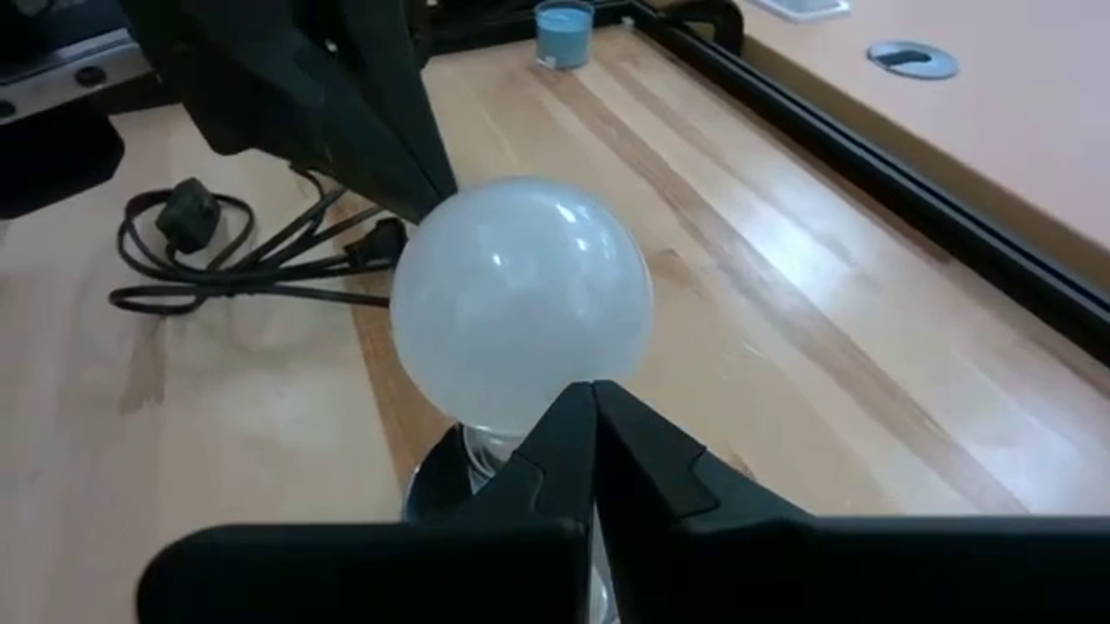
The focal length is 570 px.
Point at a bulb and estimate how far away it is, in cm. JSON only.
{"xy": [522, 279], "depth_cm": 12.4}
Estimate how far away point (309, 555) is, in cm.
3.4
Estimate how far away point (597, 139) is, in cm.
41.5
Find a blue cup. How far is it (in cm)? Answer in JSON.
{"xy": [557, 35], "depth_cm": 47.6}
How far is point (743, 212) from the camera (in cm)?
35.9
